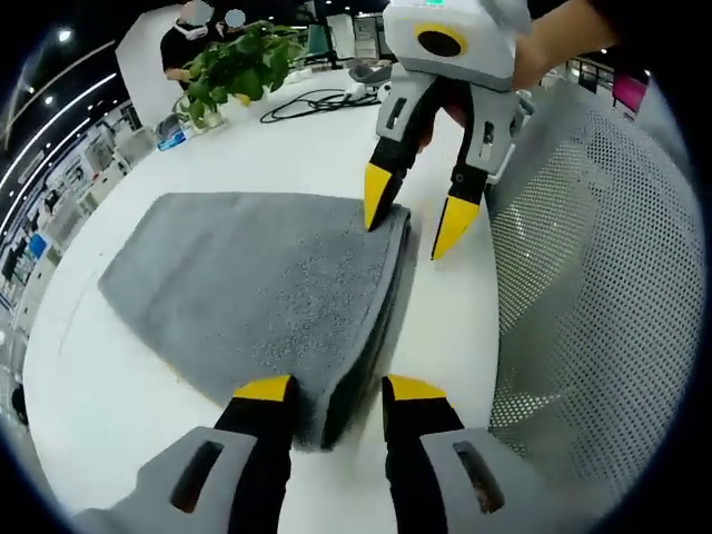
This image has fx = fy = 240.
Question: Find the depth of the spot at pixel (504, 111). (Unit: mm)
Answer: About 96 millimetres.

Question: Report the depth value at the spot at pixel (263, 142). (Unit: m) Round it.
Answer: About 0.37 metres.

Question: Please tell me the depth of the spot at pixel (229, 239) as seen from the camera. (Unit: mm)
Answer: About 189 millimetres.

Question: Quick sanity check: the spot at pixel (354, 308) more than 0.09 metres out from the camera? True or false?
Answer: True.

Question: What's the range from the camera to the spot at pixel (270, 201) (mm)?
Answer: About 214 millimetres.

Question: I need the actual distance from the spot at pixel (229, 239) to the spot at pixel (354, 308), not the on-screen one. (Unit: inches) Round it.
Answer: About 5 inches.

